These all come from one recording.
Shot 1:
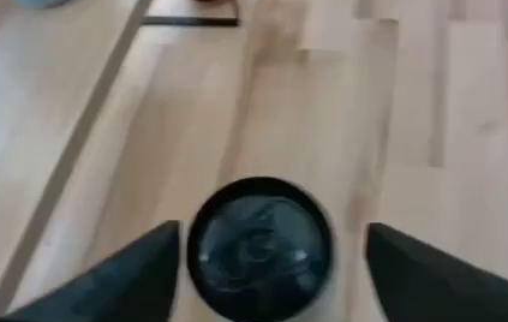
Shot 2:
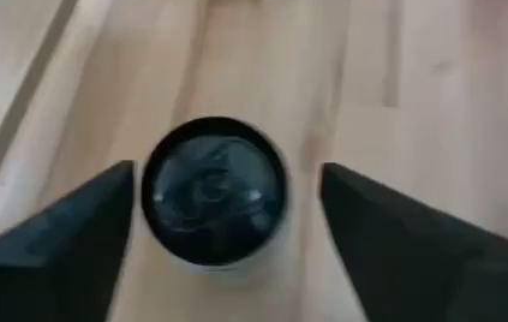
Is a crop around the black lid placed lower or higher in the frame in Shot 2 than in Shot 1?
higher
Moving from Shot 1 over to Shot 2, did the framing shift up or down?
down
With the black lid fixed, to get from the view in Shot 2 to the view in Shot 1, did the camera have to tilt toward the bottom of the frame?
no
